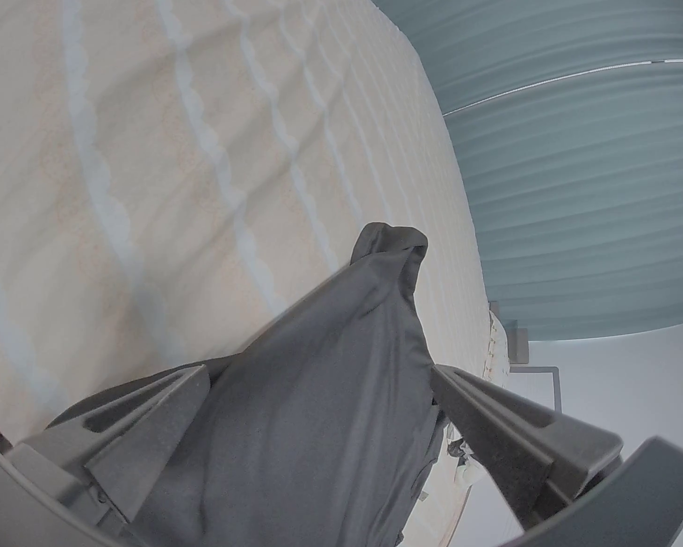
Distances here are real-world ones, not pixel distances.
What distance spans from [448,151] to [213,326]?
3.548ft

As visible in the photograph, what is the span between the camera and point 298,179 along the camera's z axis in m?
0.20

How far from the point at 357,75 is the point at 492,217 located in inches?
56.39

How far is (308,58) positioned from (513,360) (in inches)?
76.67

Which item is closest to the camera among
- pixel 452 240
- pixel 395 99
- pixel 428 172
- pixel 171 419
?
pixel 171 419

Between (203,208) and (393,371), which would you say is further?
(393,371)

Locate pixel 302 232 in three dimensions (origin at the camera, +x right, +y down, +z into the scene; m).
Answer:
(-0.033, -0.035, 0.203)

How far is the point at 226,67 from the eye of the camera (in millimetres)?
140

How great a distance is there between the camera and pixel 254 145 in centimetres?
16.5

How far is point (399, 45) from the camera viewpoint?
2.074ft

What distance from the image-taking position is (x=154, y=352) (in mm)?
108

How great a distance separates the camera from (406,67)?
63.8 cm

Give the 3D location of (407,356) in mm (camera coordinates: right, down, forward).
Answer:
(97, 121, 346)

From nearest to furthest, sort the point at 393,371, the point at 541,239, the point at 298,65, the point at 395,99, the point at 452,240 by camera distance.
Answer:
the point at 298,65 → the point at 393,371 → the point at 395,99 → the point at 452,240 → the point at 541,239

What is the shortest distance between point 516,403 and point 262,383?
0.14m

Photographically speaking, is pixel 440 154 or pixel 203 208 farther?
pixel 440 154

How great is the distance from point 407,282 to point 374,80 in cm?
37.9

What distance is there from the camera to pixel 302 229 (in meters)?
0.20

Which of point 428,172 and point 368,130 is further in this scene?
point 428,172

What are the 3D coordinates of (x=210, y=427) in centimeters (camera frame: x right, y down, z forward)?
(-7.6, 9.4, 12.0)

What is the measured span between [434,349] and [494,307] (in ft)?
4.96

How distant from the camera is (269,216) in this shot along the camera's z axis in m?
0.18

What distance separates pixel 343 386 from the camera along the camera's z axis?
0.23 metres
